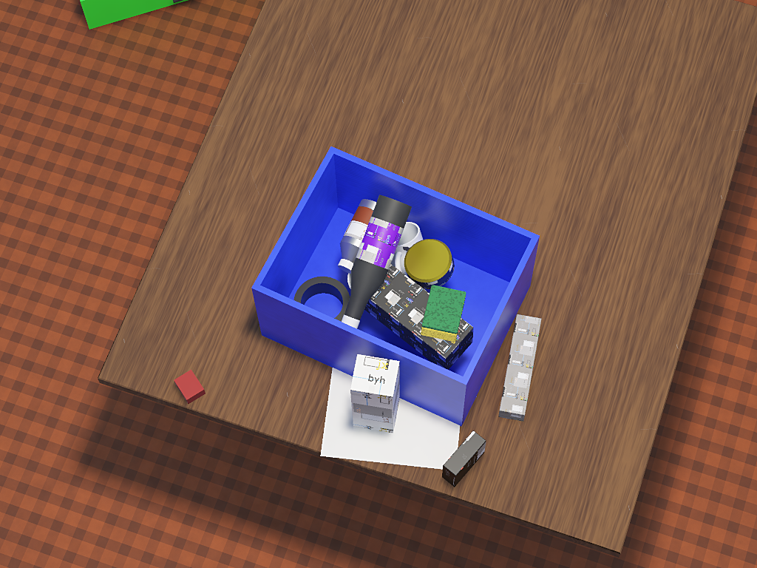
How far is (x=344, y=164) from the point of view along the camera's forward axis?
112.38 inches

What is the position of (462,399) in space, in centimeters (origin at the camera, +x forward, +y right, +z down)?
(273.7, 14.2, 19.6)

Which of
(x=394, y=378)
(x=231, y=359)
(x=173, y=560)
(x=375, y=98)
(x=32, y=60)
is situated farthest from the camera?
(x=32, y=60)

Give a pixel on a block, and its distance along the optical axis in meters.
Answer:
[189, 387], 2.876 meters

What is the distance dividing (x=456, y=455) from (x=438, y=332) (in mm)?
216

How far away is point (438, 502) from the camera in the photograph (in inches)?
134.96

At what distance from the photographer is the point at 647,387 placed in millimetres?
2889

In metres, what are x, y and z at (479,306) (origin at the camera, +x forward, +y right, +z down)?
(2.952, 0.184, 0.041)

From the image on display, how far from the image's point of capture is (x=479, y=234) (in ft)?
9.35

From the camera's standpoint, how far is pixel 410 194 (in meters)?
2.83

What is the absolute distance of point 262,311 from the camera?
282.0cm

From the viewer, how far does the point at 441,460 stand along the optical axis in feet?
9.32

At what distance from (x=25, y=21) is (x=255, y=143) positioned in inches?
42.85

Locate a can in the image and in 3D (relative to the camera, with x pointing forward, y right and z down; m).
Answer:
[429, 263], at (2.811, 0.088, -0.035)

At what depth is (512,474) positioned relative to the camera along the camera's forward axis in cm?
282.9

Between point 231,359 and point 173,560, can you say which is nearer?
point 231,359

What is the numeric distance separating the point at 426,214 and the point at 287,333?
324 millimetres

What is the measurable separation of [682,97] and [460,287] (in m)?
0.59

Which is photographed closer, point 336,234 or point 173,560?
point 336,234
